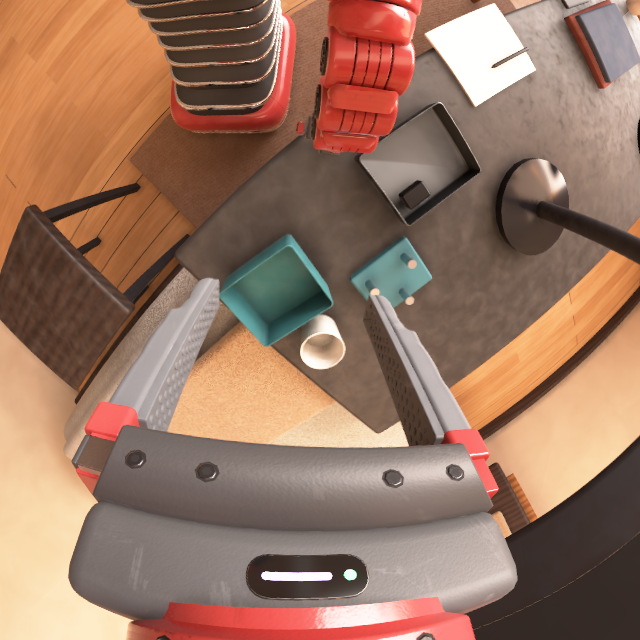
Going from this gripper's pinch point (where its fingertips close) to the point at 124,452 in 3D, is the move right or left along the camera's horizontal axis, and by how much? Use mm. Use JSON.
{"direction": "left", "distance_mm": 25}

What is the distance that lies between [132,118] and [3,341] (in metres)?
1.700

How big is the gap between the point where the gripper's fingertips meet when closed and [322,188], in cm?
50.4

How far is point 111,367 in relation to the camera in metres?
0.995

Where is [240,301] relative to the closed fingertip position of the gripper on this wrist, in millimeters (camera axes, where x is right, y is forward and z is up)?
(-163, 511, 31)

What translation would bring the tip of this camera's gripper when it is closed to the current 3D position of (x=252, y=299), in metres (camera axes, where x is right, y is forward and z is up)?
(-0.141, 0.536, 0.037)

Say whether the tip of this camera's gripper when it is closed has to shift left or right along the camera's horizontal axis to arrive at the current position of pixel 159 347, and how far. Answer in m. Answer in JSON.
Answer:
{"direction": "left", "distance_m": 0.041}

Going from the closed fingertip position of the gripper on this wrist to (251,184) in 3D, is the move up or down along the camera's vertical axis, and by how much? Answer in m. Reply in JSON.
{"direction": "up", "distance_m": 0.264}

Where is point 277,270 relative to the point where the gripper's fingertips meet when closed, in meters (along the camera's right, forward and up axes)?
(-0.079, 0.508, 0.099)

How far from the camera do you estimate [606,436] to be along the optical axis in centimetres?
151.8

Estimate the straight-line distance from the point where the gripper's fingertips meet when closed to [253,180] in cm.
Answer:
50.5

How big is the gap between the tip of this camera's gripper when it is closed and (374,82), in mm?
224

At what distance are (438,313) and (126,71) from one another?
5.333ft

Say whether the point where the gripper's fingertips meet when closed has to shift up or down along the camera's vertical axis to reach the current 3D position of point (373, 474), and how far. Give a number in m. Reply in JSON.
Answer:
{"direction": "down", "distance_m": 0.042}

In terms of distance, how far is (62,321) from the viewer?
67.5 cm

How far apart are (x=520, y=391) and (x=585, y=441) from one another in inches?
28.89

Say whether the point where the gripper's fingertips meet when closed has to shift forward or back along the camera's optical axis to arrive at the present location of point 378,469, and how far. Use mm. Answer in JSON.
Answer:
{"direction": "back", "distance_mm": 109}

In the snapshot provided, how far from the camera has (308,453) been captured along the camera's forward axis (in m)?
0.060

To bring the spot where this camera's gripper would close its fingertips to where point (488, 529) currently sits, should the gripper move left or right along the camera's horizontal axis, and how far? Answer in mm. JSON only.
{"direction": "right", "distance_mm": 47}

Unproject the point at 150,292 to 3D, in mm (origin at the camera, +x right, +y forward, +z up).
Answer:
(-879, 1442, 143)
